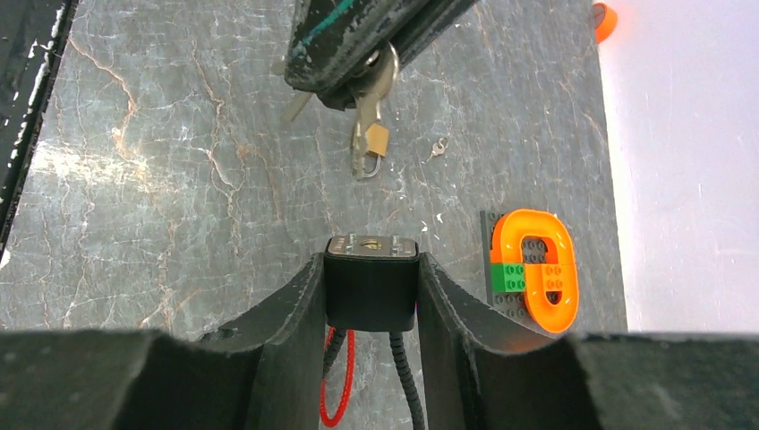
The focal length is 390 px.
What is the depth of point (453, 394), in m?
0.073
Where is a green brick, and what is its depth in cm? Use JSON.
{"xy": [507, 272], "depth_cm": 42.3}
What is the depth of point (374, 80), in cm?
9.1
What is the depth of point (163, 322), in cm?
28.2
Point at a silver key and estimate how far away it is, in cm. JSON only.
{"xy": [372, 87], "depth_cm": 9.2}
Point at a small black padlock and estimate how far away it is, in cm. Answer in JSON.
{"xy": [370, 262], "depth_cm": 13.1}
